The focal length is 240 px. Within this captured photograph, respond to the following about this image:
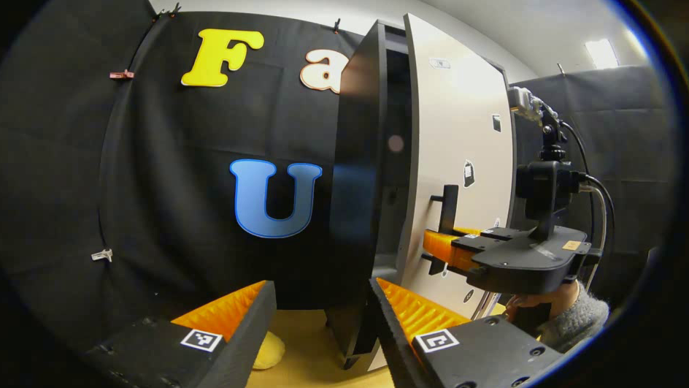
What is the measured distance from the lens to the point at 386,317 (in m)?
0.109

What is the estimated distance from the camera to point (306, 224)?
82.6 cm

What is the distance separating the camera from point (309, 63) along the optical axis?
31.11 inches

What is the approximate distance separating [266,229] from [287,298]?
34.2cm

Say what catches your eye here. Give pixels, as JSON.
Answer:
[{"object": "table", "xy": [309, 381]}]

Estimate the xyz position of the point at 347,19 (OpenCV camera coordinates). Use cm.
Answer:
(4.8, -103.2, 90.5)

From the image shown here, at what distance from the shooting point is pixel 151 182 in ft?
1.942

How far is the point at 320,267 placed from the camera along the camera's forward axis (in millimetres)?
862

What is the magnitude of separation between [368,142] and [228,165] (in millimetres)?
520

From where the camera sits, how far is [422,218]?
310 millimetres

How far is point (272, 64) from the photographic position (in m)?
0.731

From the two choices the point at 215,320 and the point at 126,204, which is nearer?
the point at 215,320

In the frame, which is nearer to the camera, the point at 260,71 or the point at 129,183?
the point at 129,183

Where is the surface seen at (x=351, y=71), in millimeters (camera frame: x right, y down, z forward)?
(26, -365, 539)

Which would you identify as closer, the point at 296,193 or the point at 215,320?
the point at 215,320

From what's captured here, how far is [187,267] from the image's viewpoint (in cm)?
67.8

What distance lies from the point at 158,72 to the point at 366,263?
96.5 cm

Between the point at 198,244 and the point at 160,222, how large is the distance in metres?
0.162
